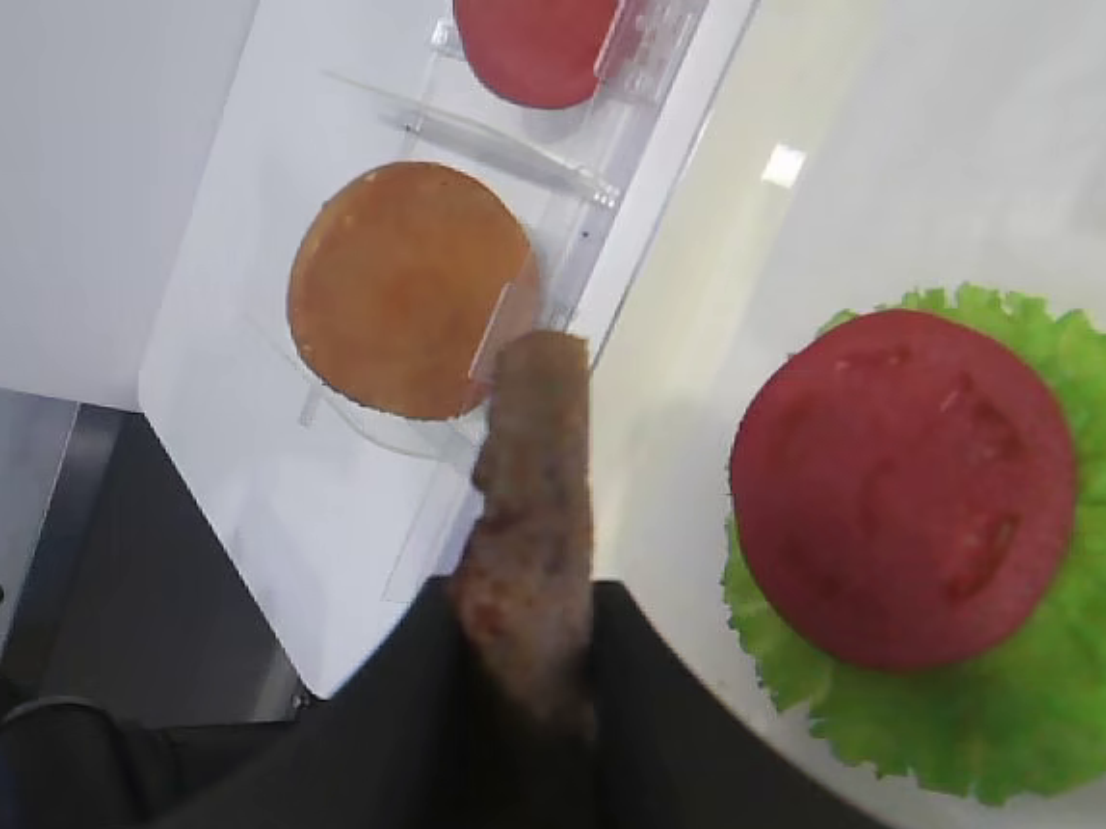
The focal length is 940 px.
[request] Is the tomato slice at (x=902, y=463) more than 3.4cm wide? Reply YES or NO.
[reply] YES
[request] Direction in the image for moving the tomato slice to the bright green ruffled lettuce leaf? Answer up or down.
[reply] Down
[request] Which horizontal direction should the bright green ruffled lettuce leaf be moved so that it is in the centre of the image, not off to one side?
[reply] Left
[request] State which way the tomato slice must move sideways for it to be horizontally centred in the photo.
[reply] Left
